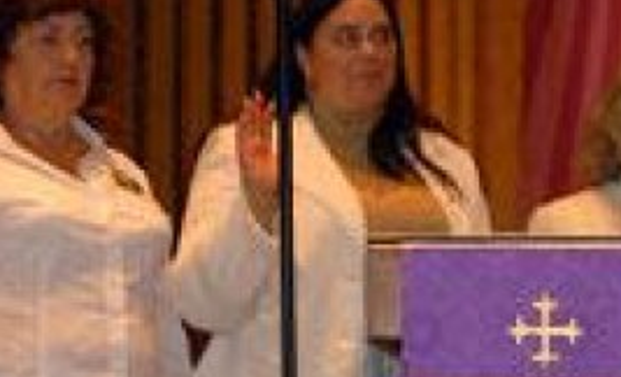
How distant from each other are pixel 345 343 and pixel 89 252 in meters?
0.46

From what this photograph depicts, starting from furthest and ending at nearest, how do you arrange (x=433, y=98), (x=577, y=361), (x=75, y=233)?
(x=433, y=98) → (x=75, y=233) → (x=577, y=361)

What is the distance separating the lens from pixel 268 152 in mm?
5903

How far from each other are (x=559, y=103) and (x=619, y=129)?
403 centimetres

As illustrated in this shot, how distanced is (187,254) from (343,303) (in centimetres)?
30

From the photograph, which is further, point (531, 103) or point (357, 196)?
point (531, 103)

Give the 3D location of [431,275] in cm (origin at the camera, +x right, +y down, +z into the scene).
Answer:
(16, 12, 487)

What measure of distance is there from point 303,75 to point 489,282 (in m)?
1.71

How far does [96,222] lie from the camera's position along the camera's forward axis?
6006mm

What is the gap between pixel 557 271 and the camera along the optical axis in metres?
4.87

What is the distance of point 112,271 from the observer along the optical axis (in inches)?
236

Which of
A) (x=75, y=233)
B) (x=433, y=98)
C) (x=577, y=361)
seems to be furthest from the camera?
(x=433, y=98)

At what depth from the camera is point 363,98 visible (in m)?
6.35

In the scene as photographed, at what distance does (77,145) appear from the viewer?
20.3 ft

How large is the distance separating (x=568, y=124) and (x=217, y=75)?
55.5 inches

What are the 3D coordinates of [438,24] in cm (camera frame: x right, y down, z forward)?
(38, -48, 1078)

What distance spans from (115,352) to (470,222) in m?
0.75

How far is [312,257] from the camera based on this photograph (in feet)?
20.2

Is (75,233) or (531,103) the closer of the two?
(75,233)

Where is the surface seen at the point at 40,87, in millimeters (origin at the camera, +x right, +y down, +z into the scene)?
(-448, -168, 6093)

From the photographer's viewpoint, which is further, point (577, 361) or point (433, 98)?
point (433, 98)

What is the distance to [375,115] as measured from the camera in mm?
6399

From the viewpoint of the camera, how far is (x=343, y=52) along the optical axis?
6.39 metres
